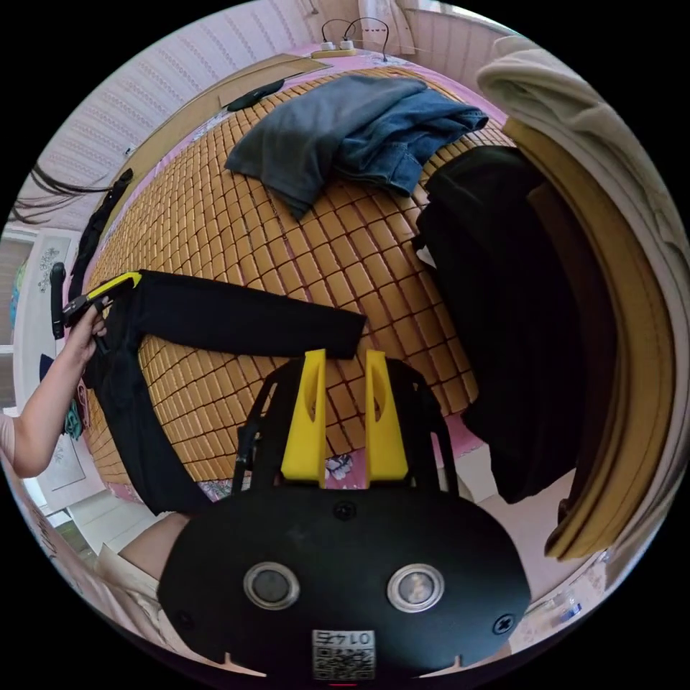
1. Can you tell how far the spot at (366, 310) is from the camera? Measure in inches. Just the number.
9.5
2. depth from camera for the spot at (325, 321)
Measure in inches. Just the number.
9.5
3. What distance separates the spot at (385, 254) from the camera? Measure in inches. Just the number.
9.2
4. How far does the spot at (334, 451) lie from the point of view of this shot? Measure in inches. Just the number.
10.1
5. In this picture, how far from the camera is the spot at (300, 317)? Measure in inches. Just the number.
9.6
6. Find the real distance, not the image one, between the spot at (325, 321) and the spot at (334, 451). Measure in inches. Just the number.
6.8
